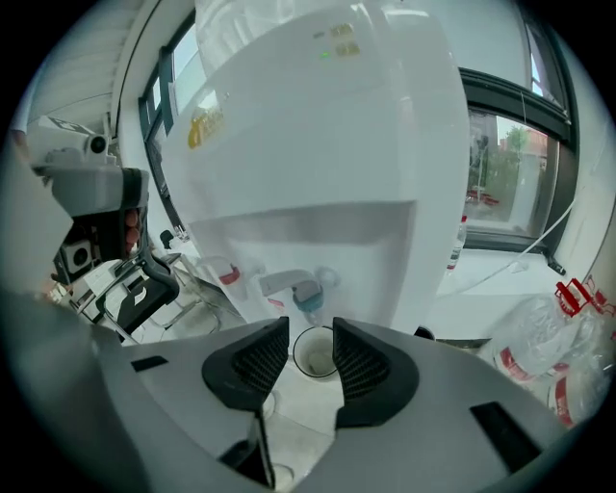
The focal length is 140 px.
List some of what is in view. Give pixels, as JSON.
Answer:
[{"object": "blue tap", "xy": [309, 292]}, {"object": "red tap", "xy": [223, 272]}]

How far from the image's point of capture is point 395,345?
6.1 centimetres

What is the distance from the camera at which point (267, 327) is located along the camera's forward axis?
83 millimetres

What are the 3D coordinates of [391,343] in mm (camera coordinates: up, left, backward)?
(-51, -43, -63)

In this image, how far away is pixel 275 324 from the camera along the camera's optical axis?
0.09m

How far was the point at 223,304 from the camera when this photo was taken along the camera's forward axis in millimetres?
1629

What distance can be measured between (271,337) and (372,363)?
5.8cm

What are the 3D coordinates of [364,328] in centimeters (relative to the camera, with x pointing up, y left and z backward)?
(-5.4, -3.5, -8.5)

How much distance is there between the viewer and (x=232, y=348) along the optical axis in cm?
5.2

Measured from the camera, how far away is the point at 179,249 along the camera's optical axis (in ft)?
4.54

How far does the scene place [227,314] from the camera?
1560 mm

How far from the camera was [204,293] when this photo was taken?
1.76m

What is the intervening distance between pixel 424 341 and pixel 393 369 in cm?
3.1
